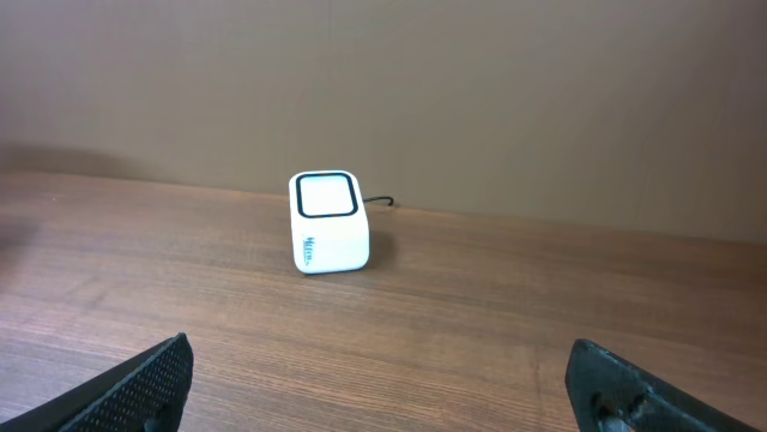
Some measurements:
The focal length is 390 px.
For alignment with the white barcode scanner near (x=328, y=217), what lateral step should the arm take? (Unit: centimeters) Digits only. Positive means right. -6.3
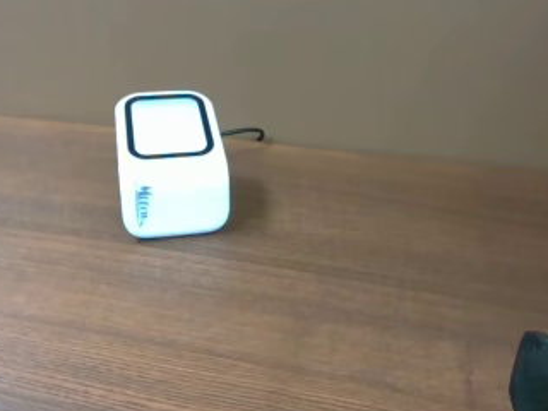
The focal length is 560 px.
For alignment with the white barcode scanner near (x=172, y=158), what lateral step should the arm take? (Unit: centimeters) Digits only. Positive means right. -6.3
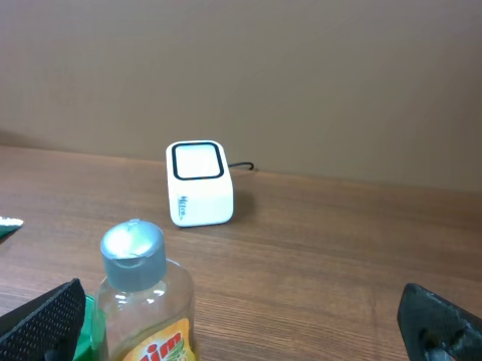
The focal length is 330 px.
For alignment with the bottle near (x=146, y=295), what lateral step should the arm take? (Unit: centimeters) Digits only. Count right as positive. -5.0
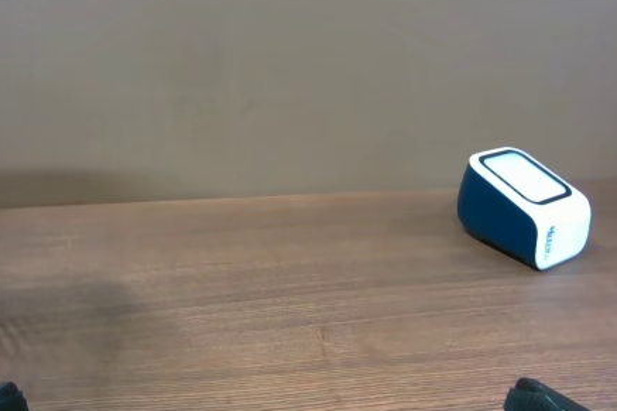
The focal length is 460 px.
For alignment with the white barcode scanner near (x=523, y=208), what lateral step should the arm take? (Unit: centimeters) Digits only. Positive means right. 25.1
